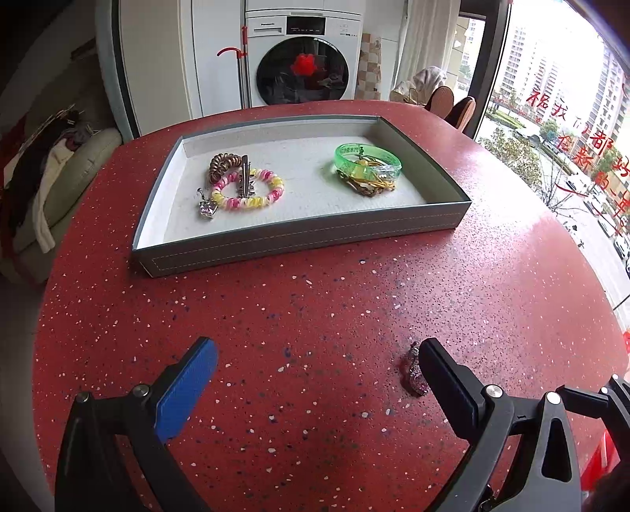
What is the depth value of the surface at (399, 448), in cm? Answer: That's 10.8 cm.
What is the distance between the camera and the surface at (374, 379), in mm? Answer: 134 mm, roughly.
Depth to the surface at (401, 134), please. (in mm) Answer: Its depth is about 270 mm.
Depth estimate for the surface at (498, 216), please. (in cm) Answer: Close to 24.1 cm.
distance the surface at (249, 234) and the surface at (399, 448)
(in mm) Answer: They're about 165 mm apart.
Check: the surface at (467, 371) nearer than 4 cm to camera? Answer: No.
